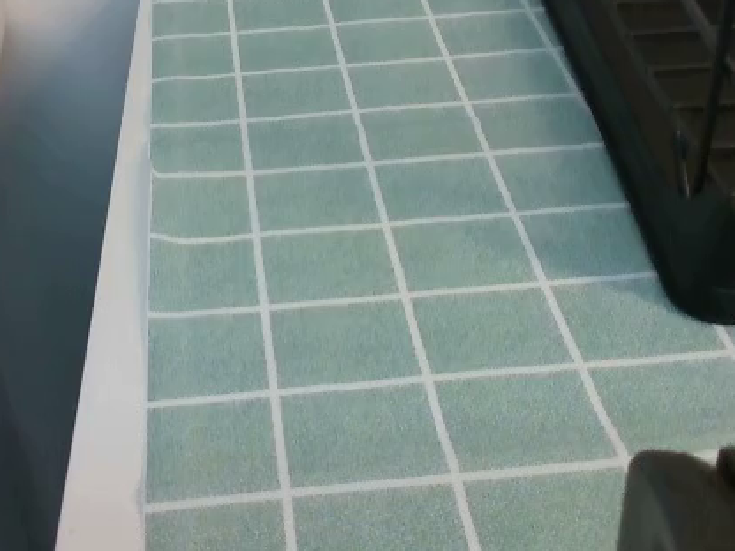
- Please report the distance between the lens and pixel (251, 11).
- It's about 56.9cm away.
- Work out how far pixel (333, 408) is from the teal tiled table @ (327, 332).
- Straight line: 3.6cm.
- What's nearer the camera in this picture, pixel (430, 108) or pixel (333, 408)?
- Closer: pixel (333, 408)
- From the viewpoint of this shot, is the teal tiled table @ (327, 332) under 70cm away? Write 1 for yes and 0 for no.
- 1
- Give me the depth of pixel (223, 188).
- 44.2cm.
- Camera-to-pixel (716, 366) range?
- Roughly 36.7cm.
- distance from camera to pixel (172, 184)?
- Estimated at 44.2cm.
